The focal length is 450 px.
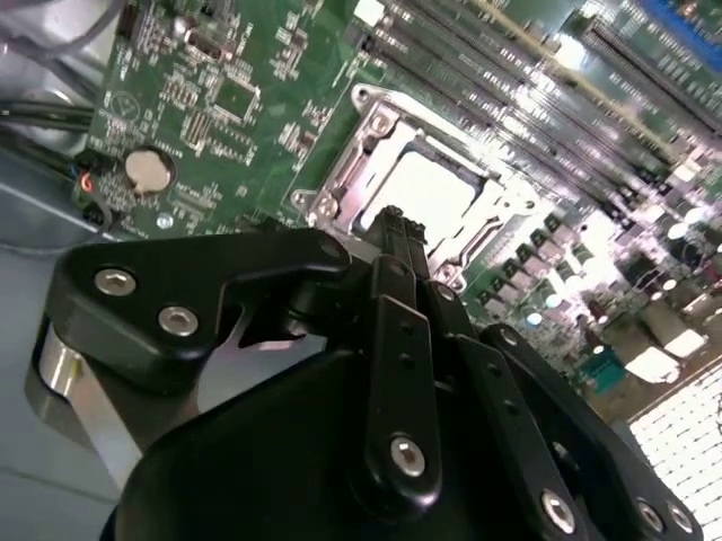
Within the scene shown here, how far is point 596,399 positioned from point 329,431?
0.248m

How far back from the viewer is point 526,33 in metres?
0.173

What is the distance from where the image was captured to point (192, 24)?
167 millimetres

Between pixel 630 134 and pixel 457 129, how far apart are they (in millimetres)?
75

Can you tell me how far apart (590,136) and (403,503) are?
0.187 meters

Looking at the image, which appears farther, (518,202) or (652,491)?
(518,202)

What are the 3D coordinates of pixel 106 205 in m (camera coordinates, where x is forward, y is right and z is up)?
(0.202, -0.115, 0.029)

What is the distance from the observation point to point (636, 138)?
192mm

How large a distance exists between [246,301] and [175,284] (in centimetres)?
1.8

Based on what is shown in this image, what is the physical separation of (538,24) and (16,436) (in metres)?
0.231

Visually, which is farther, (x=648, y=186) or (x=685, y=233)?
(x=685, y=233)

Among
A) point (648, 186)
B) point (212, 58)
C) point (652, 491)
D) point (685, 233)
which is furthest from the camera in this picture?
point (685, 233)

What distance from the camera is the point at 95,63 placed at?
19.6 centimetres

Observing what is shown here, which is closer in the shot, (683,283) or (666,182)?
(666,182)

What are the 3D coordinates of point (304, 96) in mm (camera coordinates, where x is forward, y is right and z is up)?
(189, -23, 73)

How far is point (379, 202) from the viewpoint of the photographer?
8.09 inches

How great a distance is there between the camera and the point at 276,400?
0.233ft

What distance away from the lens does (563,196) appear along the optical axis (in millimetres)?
210

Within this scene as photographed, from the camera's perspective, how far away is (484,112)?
18.8 centimetres

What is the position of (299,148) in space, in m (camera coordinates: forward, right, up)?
(0.201, -0.027, 0.054)

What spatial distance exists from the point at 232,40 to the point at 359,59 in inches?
2.01

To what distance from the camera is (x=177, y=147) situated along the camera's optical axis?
202 mm

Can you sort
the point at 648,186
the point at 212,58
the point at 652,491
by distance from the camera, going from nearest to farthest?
the point at 652,491
the point at 212,58
the point at 648,186
